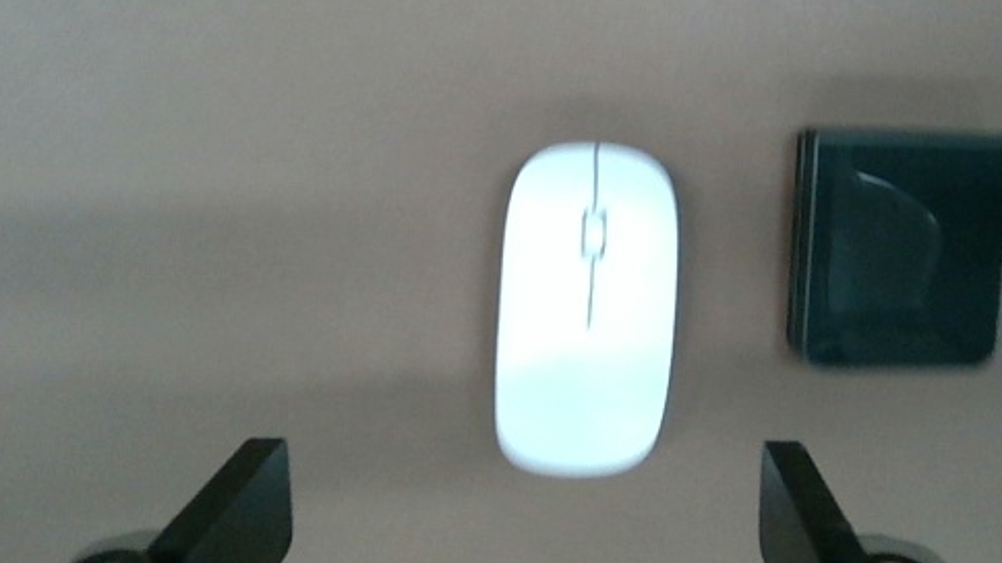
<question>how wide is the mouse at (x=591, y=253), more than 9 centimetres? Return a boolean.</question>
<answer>false</answer>
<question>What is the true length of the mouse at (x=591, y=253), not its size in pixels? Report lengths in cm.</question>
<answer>11.3</answer>
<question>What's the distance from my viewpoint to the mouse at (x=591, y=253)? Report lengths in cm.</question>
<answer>25.7</answer>
